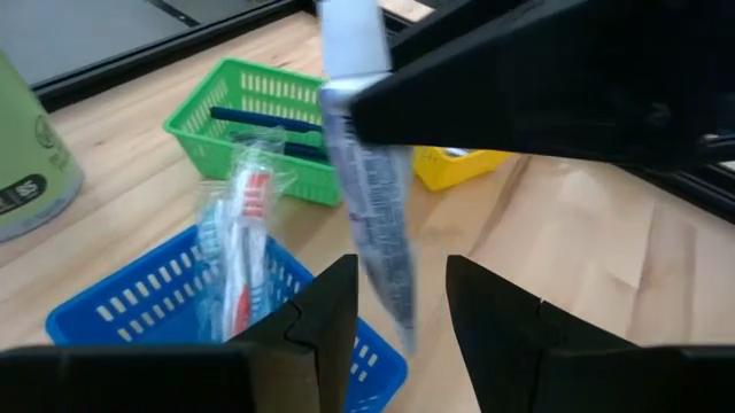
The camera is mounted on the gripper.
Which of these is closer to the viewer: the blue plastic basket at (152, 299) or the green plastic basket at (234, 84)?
the blue plastic basket
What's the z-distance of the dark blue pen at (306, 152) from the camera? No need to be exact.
351mm
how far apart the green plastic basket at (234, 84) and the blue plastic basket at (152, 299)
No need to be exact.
217mm
